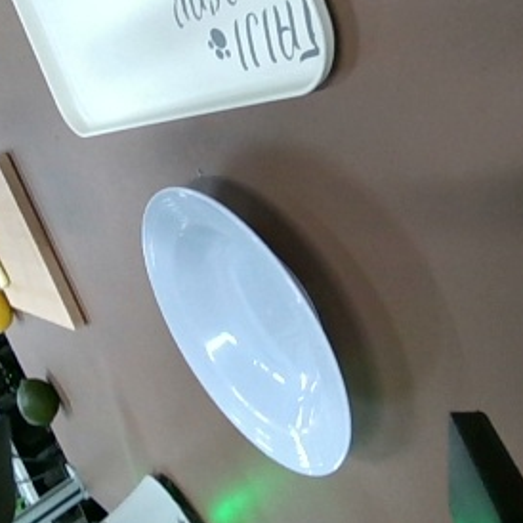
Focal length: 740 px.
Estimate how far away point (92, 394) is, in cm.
108.6
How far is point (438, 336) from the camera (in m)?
0.391
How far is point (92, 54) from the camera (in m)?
0.582
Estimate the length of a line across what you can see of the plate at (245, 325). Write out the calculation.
Real size ~ 21.2 cm
Edges: (176, 188), (318, 473)
Size in pixels = sqrt((318 - 176)**2 + (473 - 188)**2) = 318 px
